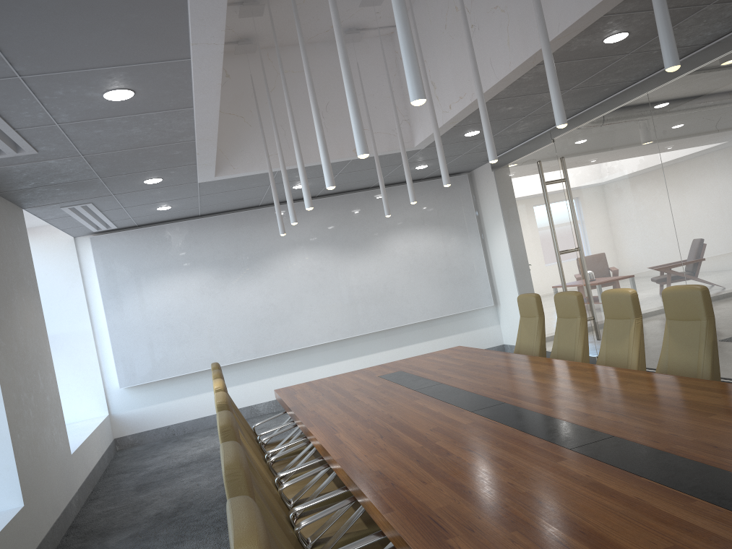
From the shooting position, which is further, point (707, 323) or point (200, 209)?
point (200, 209)

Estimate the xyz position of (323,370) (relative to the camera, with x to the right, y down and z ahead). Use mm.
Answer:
(-744, 1671, 11179)

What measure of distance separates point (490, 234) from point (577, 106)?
401 cm

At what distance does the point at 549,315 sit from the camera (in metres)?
10.2

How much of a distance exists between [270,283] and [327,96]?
12.4ft

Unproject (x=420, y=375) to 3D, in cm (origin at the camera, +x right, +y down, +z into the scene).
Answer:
(53, 99, 622)

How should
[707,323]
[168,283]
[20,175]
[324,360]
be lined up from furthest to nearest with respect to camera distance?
[324,360] > [168,283] > [20,175] > [707,323]

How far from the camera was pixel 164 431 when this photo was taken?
34.4ft

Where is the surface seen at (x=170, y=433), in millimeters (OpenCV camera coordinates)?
(-3210, 2600, 10498)

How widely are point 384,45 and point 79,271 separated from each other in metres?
5.97

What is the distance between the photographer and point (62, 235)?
403 inches

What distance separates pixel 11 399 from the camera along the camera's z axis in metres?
5.67

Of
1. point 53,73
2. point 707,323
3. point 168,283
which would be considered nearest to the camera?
point 53,73

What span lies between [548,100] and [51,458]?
259 inches

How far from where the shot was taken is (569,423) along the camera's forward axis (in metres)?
3.62

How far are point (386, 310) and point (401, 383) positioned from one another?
5.29 metres

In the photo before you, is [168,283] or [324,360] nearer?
[168,283]

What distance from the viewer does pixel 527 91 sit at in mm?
6659

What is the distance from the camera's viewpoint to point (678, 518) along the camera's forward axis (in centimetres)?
223

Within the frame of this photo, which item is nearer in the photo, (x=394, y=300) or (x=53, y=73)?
(x=53, y=73)

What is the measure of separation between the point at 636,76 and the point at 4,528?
7.33 metres

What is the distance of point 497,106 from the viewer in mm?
7079

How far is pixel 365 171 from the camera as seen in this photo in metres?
9.62
